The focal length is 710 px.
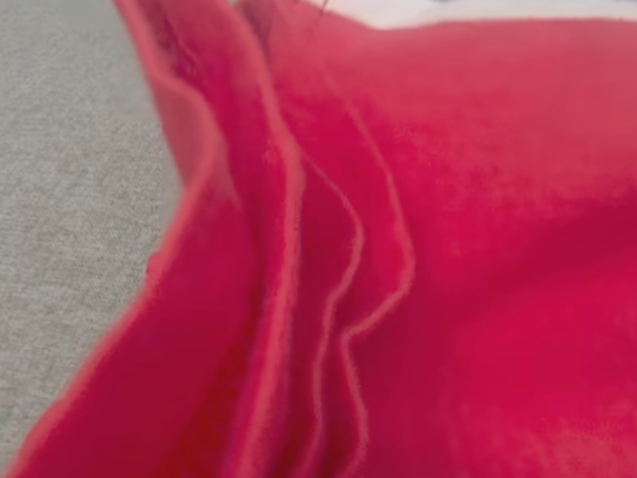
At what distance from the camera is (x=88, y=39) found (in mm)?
270

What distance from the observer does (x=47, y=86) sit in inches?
9.87

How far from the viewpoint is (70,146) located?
0.711 feet

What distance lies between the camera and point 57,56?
26.6cm

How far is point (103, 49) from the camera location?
0.258m

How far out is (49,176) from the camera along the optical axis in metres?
0.209

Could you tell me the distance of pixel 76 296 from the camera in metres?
0.168

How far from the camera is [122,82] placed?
0.237 m

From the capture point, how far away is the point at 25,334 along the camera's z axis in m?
0.164
